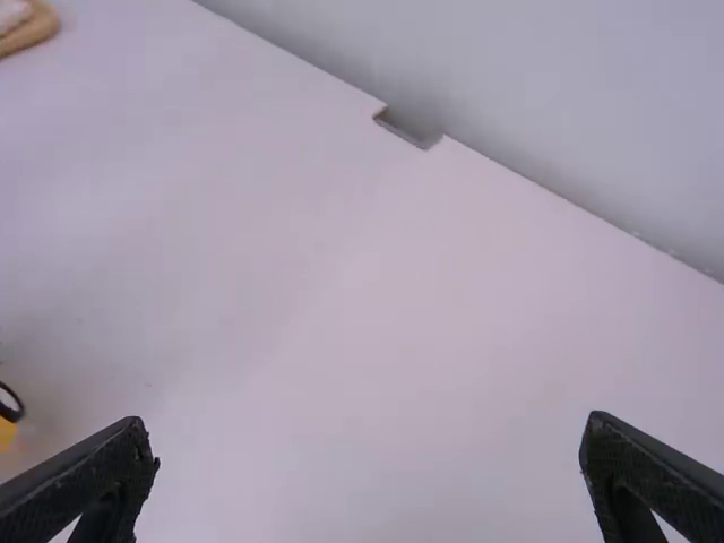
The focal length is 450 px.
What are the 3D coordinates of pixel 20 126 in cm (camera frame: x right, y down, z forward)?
(-29.9, -13.1, 38.3)

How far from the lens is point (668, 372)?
0.29m

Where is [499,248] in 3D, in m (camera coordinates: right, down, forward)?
(0.103, -0.022, 0.336)

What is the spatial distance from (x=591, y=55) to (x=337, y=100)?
0.22m

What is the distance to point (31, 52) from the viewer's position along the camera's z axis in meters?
0.44

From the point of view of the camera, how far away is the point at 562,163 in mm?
376

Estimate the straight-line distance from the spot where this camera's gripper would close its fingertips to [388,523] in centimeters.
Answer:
16.7

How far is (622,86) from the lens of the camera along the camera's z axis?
0.31 meters

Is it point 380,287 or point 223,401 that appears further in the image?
point 380,287

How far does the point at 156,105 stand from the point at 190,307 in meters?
0.22

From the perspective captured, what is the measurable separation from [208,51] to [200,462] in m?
0.41

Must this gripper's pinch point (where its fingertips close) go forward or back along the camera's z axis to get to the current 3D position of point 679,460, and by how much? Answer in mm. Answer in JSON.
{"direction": "back", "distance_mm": 26}

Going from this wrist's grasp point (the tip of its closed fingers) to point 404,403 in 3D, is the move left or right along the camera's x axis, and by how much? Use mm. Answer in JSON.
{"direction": "right", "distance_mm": 24}

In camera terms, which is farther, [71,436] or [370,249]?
[370,249]

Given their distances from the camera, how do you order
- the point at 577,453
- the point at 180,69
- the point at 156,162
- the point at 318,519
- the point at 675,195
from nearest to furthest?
the point at 318,519 < the point at 577,453 < the point at 675,195 < the point at 156,162 < the point at 180,69

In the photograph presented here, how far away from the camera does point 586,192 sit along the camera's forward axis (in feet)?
1.24

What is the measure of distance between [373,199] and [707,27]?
235mm

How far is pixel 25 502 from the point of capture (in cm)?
6.2

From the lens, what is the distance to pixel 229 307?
0.30 meters

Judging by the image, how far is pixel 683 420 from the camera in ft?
0.89

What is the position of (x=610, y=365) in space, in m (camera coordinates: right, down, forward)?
(0.161, 0.058, 0.287)

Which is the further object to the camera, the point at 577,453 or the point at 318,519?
the point at 577,453

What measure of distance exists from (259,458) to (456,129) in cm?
33.4

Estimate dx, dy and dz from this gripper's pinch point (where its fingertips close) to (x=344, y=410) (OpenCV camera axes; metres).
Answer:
(-0.012, 0.044, 0.168)

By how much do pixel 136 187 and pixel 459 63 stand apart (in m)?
0.29

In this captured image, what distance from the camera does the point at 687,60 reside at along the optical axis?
279 millimetres

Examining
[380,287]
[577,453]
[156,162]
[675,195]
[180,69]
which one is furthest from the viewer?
[180,69]
